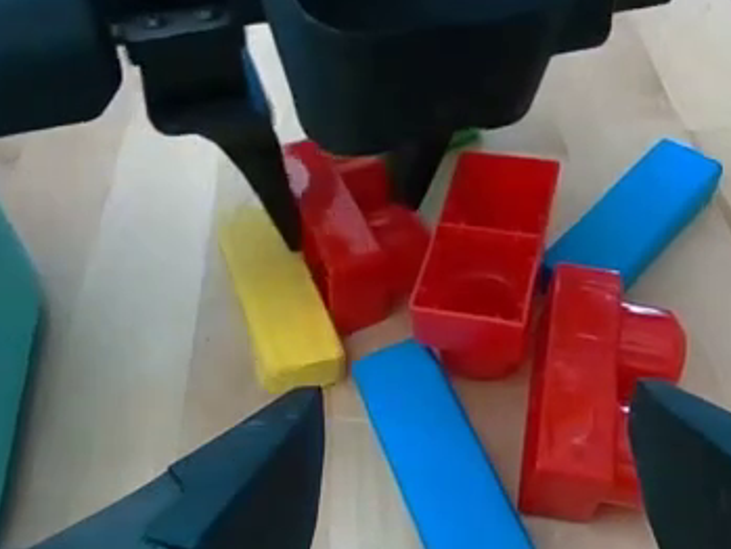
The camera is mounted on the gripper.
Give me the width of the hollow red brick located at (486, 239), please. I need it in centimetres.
3 centimetres
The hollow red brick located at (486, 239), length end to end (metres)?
0.07 metres
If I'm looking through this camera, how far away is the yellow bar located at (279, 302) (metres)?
0.22 metres
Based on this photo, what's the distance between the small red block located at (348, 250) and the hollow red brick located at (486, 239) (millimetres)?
43 millimetres
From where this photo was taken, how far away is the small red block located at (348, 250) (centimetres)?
21 centimetres
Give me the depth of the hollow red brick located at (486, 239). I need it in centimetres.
19 centimetres
